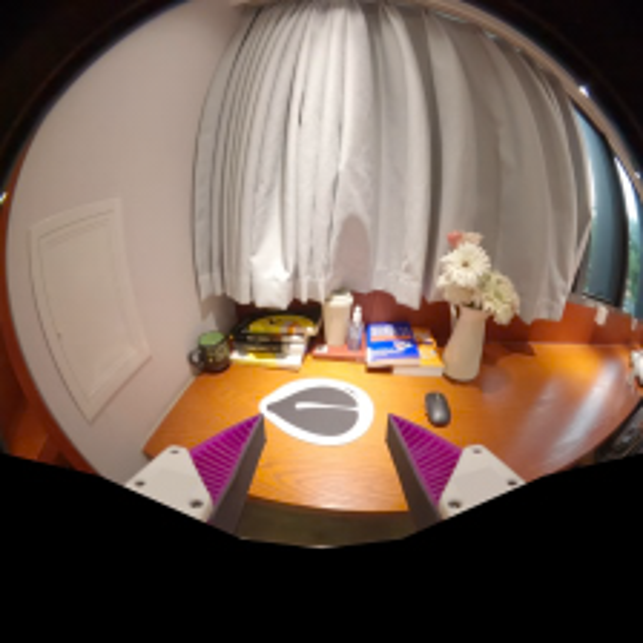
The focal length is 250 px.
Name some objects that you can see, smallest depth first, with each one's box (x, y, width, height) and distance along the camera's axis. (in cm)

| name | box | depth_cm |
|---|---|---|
| white flower | [477, 270, 43, 54] | 48.0 |
| white flower | [439, 241, 52, 49] | 49.1 |
| black computer mouse | [425, 390, 26, 38] | 50.6 |
| white flower | [436, 276, 41, 28] | 53.5 |
| white and gray mat | [258, 379, 115, 66] | 55.2 |
| white flower vase | [442, 307, 46, 75] | 59.9 |
| dark green mug | [189, 330, 41, 43] | 64.0 |
| beige cup | [324, 293, 29, 54] | 69.4 |
| clear plastic bottle | [347, 307, 18, 43] | 70.8 |
| blue book | [367, 322, 52, 45] | 71.4 |

